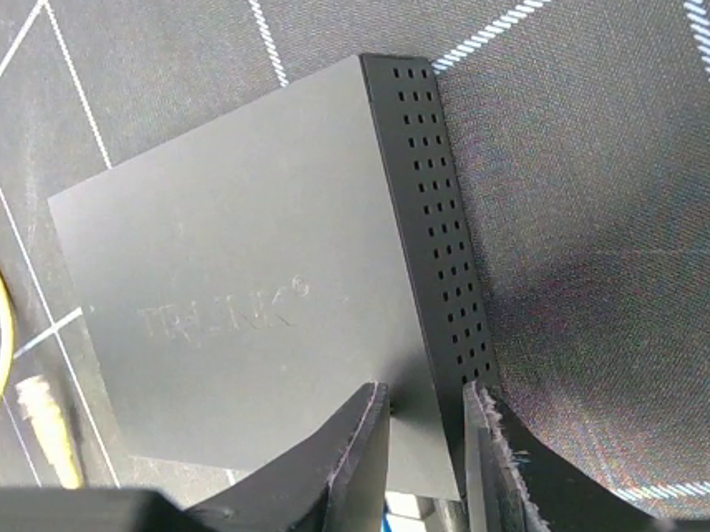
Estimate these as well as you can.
Question: To push the switch toward the grey plug, should I put my hand on the left or right side of the switch, as seen from the camera?
Answer: Left

Question: If the arms must not cross, with one working from the image's left and the other from its right, which object goes to the left arm, the switch or the grey plug?
Answer: The switch

